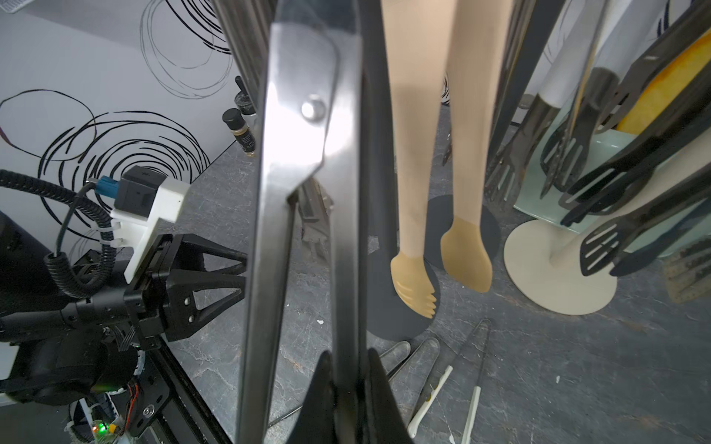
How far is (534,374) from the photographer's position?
0.319 meters

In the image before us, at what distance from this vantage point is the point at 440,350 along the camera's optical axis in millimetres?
350

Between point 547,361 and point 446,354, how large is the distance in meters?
0.124

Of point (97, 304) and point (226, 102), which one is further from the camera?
point (226, 102)

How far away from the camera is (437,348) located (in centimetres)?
35.2

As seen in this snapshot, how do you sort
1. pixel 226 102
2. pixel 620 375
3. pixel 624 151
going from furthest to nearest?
pixel 226 102
pixel 620 375
pixel 624 151

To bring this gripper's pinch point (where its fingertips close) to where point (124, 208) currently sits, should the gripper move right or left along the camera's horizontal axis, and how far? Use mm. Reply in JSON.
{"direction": "left", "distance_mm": 191}

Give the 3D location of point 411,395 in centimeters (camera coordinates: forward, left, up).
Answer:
(33.3, -8.5, -21.8)

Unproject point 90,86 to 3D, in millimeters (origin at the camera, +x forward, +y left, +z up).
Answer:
(469, 487, 237)

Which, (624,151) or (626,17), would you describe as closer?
(626,17)

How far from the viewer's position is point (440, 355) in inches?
13.68

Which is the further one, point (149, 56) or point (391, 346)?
point (149, 56)

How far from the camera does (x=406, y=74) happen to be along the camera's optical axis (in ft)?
0.233

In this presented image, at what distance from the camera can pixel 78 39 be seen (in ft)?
1.423

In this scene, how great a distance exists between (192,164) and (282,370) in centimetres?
56.1

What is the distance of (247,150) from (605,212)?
62.5 cm

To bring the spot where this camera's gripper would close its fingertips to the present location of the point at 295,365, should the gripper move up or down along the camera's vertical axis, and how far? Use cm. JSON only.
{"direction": "down", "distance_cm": 15.5}

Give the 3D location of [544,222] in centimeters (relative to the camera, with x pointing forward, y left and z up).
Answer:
(40.0, -31.7, -0.2)

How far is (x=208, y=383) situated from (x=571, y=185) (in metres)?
0.526

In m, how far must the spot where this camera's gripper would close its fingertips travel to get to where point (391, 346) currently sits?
0.302

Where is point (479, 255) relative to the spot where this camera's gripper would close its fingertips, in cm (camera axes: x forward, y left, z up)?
(8.0, -9.2, 2.8)

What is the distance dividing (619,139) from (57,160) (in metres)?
0.875

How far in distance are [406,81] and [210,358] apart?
485mm

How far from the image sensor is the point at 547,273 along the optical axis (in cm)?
36.7

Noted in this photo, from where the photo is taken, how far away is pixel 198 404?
1.262 feet

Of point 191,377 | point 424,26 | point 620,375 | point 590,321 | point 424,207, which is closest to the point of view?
point 424,26

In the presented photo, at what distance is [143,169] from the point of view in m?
0.220
